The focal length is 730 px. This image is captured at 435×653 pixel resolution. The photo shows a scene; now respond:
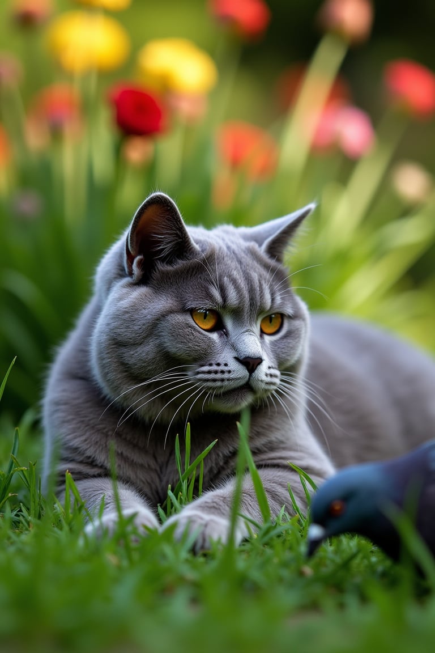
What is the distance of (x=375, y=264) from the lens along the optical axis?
4258mm

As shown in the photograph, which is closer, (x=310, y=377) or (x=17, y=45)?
(x=310, y=377)

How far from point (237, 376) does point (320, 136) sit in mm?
2572

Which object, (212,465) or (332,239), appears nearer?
(212,465)

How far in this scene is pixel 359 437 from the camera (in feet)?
8.38

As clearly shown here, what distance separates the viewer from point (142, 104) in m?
2.86

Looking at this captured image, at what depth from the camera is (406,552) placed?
1.18 m

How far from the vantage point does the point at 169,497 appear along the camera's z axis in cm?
165

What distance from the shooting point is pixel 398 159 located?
782cm

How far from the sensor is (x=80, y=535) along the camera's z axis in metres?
1.38

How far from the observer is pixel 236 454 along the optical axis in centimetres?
185

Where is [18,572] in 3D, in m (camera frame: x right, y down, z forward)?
(-0.30, 0.37, 1.09)

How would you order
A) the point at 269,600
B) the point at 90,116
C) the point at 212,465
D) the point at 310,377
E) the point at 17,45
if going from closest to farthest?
the point at 269,600, the point at 212,465, the point at 310,377, the point at 90,116, the point at 17,45

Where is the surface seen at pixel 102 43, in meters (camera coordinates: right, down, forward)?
(-0.58, -1.42, 3.65)

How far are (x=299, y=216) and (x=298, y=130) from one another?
2257 mm

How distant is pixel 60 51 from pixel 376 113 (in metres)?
4.74

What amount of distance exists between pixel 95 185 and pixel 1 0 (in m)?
4.11

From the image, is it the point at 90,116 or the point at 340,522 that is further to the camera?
the point at 90,116

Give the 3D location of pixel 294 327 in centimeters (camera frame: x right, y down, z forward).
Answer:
(21, 0, 196)

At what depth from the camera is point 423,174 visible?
3.97 meters

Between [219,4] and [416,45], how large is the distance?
4671 mm

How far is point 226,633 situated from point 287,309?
1.12 metres

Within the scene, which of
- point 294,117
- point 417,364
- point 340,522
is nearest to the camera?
point 340,522
